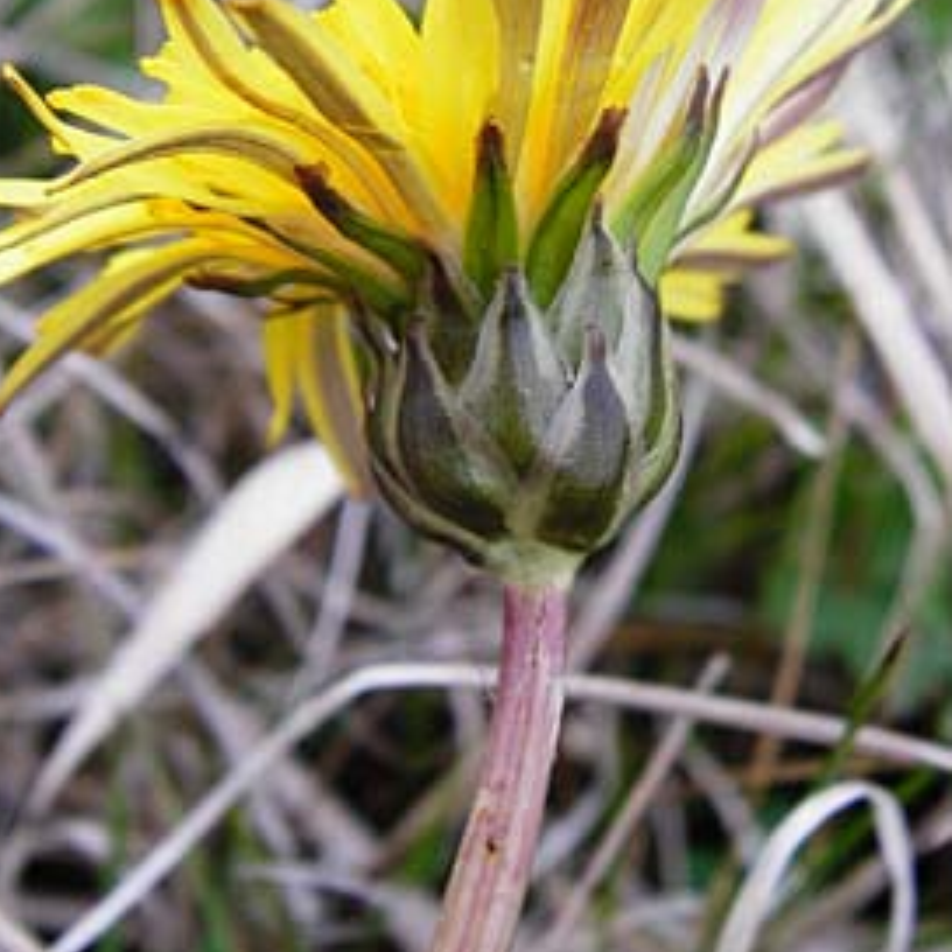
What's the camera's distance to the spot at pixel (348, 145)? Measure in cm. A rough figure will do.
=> Maybe 11 cm.
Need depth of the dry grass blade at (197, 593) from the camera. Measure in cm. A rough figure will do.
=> Its depth is about 16 cm.
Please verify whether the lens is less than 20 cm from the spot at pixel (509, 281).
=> Yes
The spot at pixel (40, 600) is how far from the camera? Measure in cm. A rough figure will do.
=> Estimated at 18 cm.
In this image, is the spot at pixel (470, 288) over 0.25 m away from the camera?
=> No
